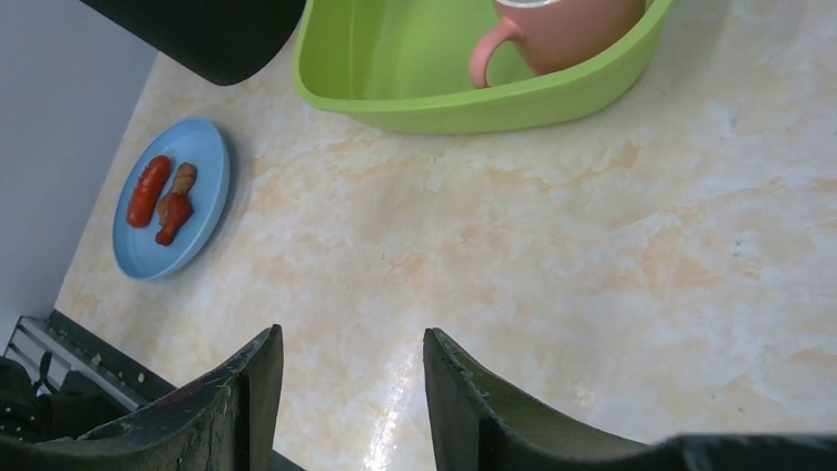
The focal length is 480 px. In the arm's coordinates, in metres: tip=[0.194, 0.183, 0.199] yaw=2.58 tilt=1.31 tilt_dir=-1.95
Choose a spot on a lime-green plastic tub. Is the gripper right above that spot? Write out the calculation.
Lime-green plastic tub: pixel (383, 49)
Where the gripper would land: (525, 401)
Error right in the picture ~ -0.087 m
Error up in the picture ~ 0.322 m
Picture right, in the arm's axes = (cos(yaw), sin(yaw)) = (cos(2.58), sin(2.58)) = (-0.846, 0.533)
Picture up, in the arm's axes = (-sin(yaw), cos(yaw)) = (-0.533, -0.846)
Move = error right * picture right + error up * picture up = -0.087 * (-0.846, 0.533) + 0.322 * (-0.533, -0.846) = (-0.098, -0.319) m
Goal = tip + move = (0.194, 0.183) + (-0.098, -0.319) = (0.096, -0.136) m
Length of the move = sqrt((-0.098)**2 + (-0.319)**2) = 0.334 m
Lined up (within 0.02 m)? 0.334 >= 0.02, so no
